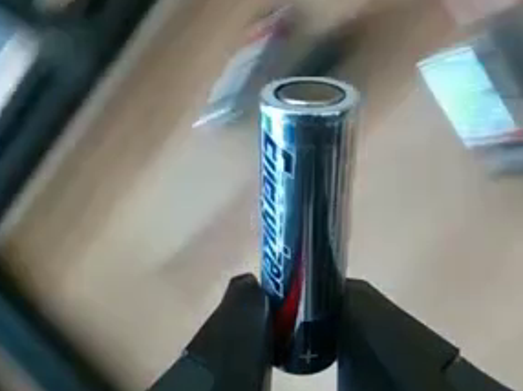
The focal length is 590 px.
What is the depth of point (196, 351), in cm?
7.6
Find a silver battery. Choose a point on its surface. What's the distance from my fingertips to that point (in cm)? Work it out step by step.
Where the fingertips would meet: pixel (309, 309), depth ≈ 11.0 cm
Silver battery: pixel (300, 247), depth ≈ 8.9 cm
Ahead = object depth − fingertip depth = 8.9 − 11.0 = -2.1 cm
Right of the fingertips ≈ -0.3 cm
Down from the fingertips ≈ -1.3 cm
Straight-line distance = √(ahead² + right² + down²) = √((-2.1)² + (-0.3)² + (-1.3)²) = 2.5 cm
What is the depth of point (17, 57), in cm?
22.1
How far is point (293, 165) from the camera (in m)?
0.08
